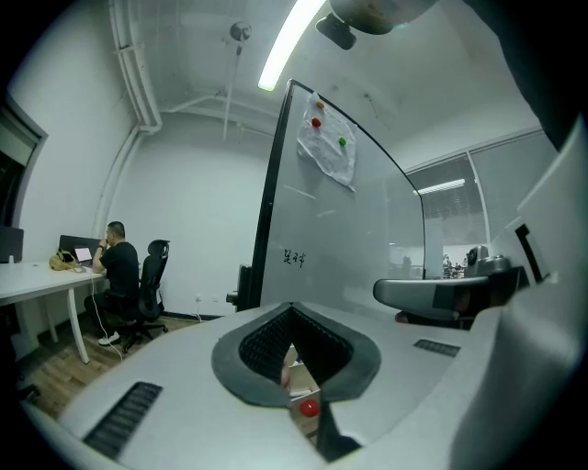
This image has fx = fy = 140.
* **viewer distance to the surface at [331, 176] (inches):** 12.9
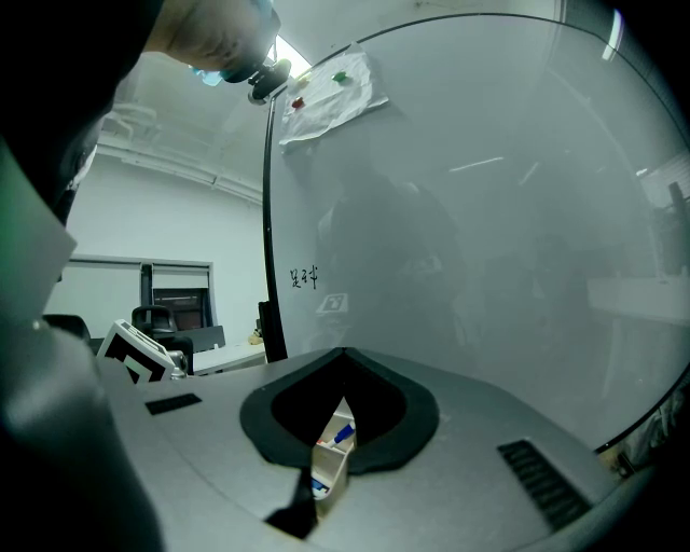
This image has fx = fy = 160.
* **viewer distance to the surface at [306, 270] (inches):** 8.0
